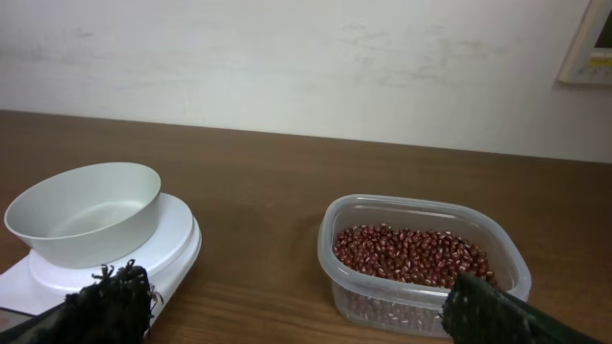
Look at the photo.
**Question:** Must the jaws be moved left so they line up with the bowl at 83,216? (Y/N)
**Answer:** Y

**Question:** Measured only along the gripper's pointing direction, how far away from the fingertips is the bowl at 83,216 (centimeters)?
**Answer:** 19.6 centimeters more.

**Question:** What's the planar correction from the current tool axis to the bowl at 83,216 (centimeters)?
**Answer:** Shift 22.8 centimeters to the left and 10.3 centimeters down.

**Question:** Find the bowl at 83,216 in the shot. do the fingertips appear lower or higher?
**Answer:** In the shot, the fingertips appear lower than the bowl at 83,216.

